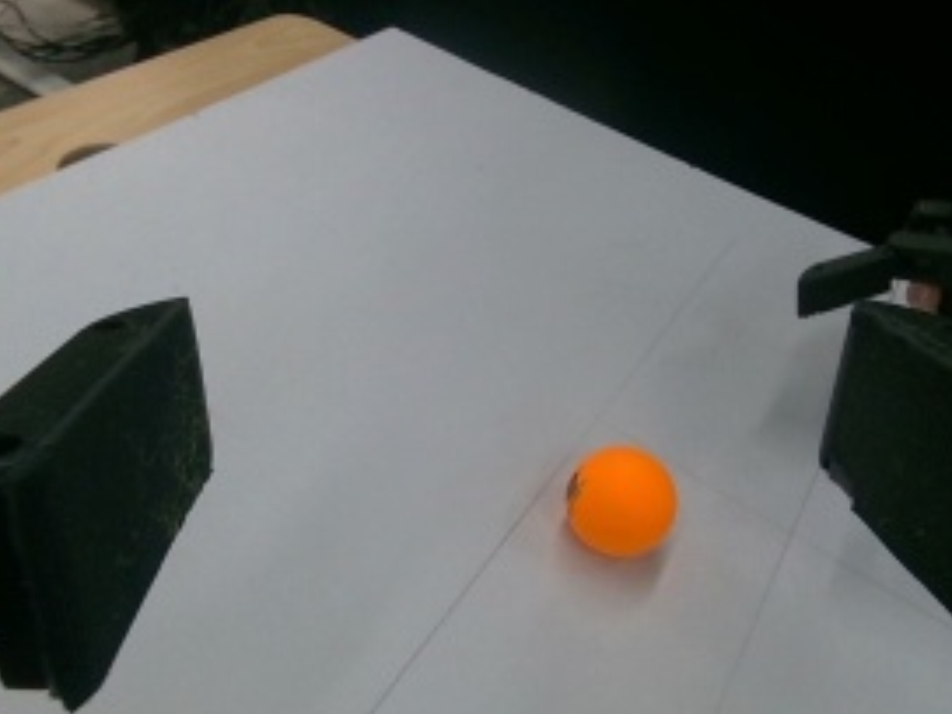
the ball width estimate: 4 cm
distance camera to the ball: 26 cm
